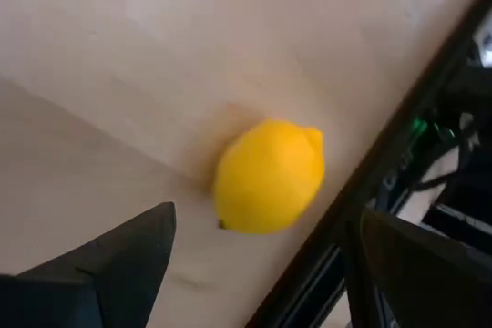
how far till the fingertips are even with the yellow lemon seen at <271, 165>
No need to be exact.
0.05 meters
